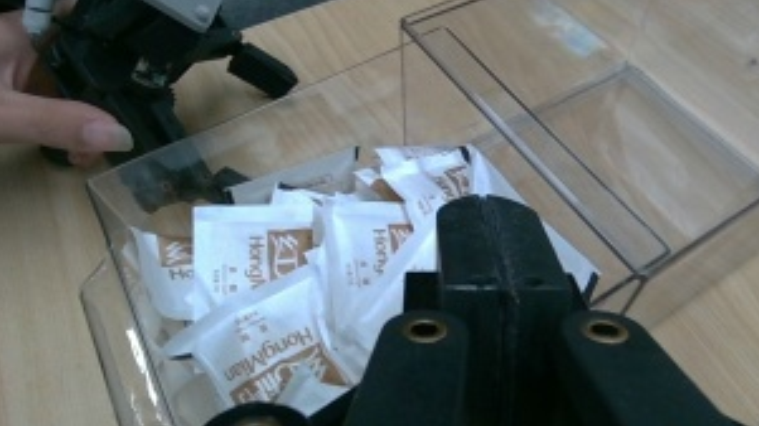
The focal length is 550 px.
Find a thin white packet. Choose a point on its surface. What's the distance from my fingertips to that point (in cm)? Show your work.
Where the fingertips would meet: pixel (478, 238), depth ≈ 11.2 cm
Thin white packet: pixel (253, 238), depth ≈ 23.3 cm
Forward = object depth − fingertip depth = 23.3 − 11.2 = 12.1 cm
Right of the fingertips ≈ -8.6 cm
Down from the fingertips ≈ 0.7 cm
Total distance = √(forward² + right² + down²) = √(12.1² + (-8.6)² + 0.7²) = 14.9 cm
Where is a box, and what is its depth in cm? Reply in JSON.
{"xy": [664, 84], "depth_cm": 38.3}
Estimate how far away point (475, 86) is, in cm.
22.7
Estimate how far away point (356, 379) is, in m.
0.204
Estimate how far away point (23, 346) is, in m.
0.274
